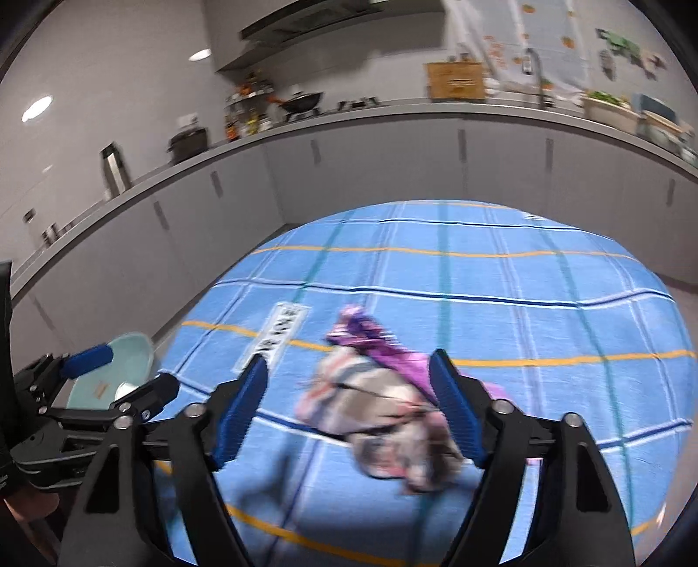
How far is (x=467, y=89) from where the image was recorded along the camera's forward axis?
116.4 centimetres

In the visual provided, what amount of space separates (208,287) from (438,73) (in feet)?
6.193

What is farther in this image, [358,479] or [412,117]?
[412,117]

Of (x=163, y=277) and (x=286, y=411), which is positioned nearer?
(x=286, y=411)

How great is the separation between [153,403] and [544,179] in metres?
1.440

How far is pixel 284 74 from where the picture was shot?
165.8cm

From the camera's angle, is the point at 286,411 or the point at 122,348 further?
the point at 122,348

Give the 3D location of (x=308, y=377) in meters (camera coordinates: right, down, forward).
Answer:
(-0.031, 0.075, 0.212)

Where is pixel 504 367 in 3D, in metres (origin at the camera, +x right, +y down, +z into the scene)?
(0.127, 0.065, 0.182)

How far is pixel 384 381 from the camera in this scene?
0.535 feet

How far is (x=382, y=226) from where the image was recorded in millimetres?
394

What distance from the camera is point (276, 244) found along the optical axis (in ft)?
1.316

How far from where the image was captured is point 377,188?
142.2 centimetres

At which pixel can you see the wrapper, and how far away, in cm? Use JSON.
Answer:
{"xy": [384, 349], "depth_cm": 19.5}

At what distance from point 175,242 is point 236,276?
1.133m

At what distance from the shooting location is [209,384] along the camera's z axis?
0.209 metres

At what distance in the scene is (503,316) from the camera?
224mm

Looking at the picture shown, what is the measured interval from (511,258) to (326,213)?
1520mm
